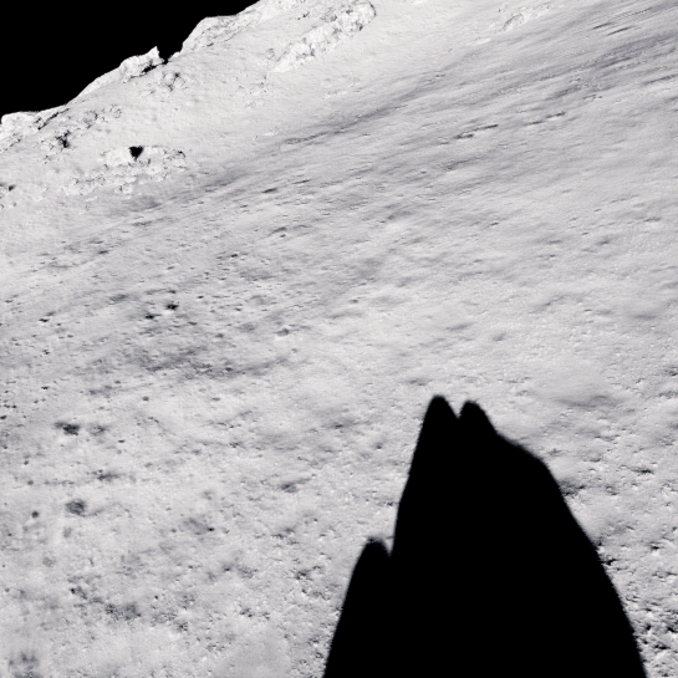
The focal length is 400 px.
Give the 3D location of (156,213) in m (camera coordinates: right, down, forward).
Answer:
(-12.57, -8.65, 28.30)

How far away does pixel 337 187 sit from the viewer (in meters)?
20.5

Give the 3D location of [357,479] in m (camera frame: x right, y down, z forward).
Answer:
(0.45, 3.23, 9.02)

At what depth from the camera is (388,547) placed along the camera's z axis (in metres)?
7.67

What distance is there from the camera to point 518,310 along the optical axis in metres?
10.5

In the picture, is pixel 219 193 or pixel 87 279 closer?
pixel 87 279

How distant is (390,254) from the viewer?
14670 mm

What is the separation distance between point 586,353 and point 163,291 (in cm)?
1706

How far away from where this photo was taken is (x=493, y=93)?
22580 millimetres

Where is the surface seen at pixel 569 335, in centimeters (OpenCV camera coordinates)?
(553, -8, 932)

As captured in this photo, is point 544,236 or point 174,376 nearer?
point 544,236

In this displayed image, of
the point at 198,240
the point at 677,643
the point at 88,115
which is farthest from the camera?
the point at 88,115

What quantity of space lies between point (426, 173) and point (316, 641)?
17.5m

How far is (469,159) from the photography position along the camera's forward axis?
57.0 feet

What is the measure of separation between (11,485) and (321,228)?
564 inches

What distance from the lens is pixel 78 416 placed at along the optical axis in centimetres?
1408

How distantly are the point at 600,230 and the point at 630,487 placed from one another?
7724 mm

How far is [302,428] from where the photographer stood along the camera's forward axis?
1073cm

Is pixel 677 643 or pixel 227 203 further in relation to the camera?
pixel 227 203

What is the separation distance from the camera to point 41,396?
1553cm

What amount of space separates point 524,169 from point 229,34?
51.6 metres

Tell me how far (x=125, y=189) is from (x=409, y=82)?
80.2 feet

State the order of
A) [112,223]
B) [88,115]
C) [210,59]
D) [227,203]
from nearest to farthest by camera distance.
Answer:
[227,203]
[112,223]
[88,115]
[210,59]
